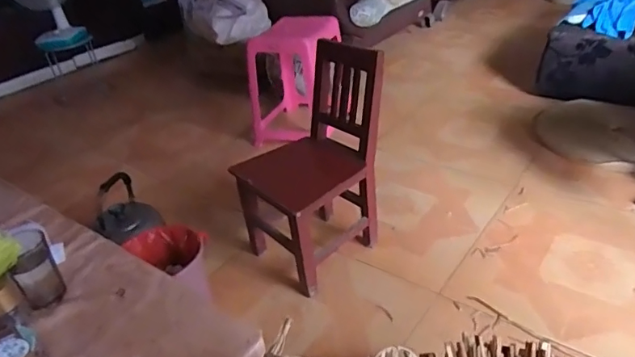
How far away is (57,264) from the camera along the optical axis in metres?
0.777

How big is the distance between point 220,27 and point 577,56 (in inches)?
62.64

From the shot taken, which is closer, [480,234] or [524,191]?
[480,234]

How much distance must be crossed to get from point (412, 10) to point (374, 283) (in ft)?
6.253

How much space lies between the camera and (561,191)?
5.009 feet

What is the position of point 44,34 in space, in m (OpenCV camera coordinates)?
(-1.433, -0.756, 2.497)

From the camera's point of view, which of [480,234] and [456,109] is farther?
[456,109]

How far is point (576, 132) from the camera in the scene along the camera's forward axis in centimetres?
180.4

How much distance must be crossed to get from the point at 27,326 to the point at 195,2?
1.936 meters

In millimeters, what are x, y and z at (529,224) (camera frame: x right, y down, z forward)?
(625, 137, 1405)

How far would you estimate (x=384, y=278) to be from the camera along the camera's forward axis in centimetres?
129.9

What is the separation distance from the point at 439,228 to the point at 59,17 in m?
2.286

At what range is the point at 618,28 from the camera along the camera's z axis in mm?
1824

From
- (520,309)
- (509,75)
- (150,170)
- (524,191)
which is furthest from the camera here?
(509,75)

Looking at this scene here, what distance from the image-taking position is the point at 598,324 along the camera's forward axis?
3.602 feet

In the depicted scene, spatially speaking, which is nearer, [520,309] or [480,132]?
[520,309]

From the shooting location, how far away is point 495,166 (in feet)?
5.570

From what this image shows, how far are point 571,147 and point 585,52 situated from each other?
42.3 centimetres

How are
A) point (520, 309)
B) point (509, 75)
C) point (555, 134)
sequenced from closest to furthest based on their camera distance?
1. point (520, 309)
2. point (555, 134)
3. point (509, 75)

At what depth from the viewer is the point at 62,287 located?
0.765 m

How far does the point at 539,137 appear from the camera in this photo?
1.824 meters

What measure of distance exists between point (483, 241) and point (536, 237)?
14.9 cm

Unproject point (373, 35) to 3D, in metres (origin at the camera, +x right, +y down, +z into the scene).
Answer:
(0.296, -0.757, 2.516)
